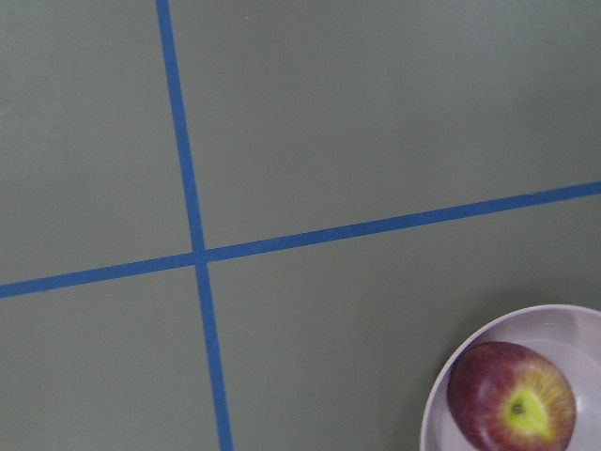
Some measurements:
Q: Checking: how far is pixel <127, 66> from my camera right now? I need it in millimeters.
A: Around 353 millimeters.
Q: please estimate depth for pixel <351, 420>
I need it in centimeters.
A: I'd say 34.3 centimeters.
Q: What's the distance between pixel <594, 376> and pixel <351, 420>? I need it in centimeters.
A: I'd say 19.0 centimeters.
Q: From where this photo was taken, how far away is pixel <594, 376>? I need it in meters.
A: 0.333 meters from the camera.
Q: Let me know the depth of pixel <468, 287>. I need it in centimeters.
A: Pixel <468, 287> sits about 35.1 centimeters away.
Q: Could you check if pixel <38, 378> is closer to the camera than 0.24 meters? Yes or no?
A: no
